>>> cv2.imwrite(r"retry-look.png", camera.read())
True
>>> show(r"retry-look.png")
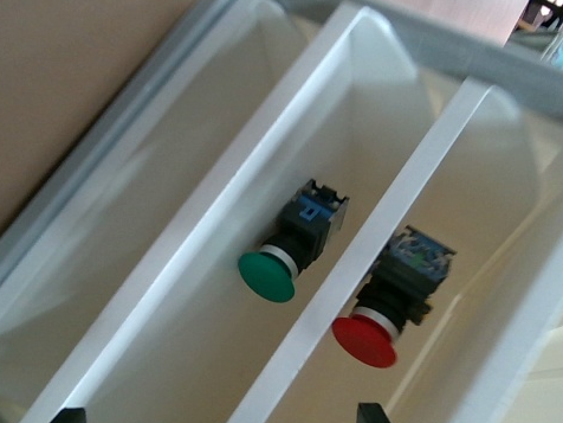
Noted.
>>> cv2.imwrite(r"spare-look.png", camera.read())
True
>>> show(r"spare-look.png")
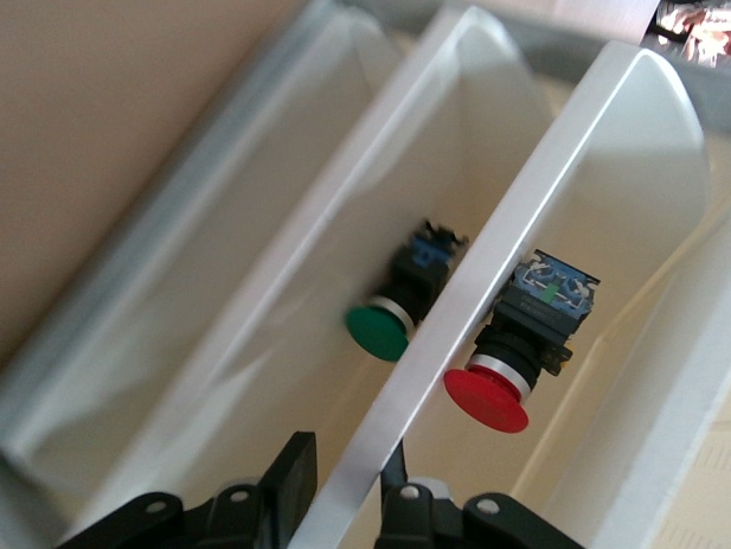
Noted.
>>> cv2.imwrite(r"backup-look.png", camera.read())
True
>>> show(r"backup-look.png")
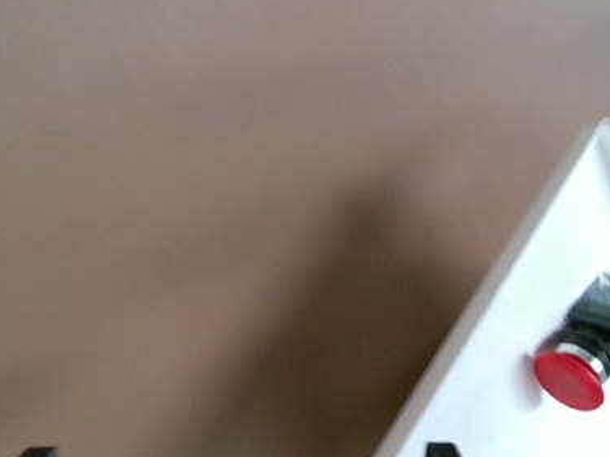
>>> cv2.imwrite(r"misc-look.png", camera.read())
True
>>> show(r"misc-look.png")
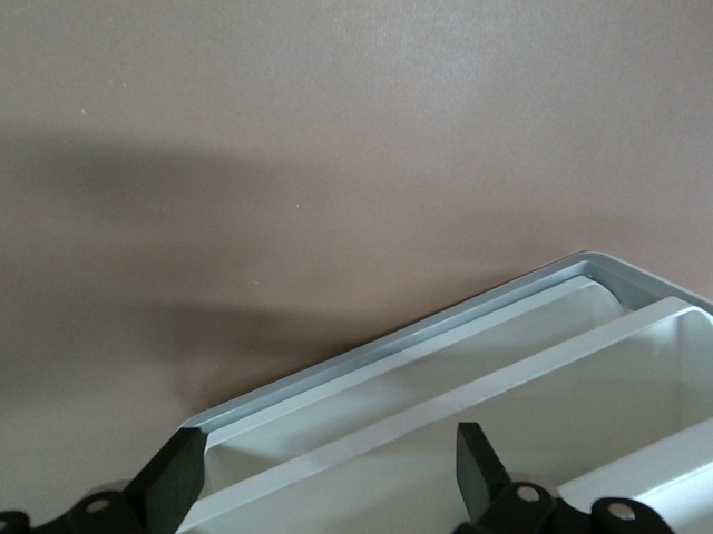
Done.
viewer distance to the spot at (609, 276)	9.3 inches.
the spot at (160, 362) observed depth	10.0 inches.
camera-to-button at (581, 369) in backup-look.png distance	13.6 inches.
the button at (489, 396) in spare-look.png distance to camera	6.4 inches.
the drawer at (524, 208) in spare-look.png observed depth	6.1 inches.
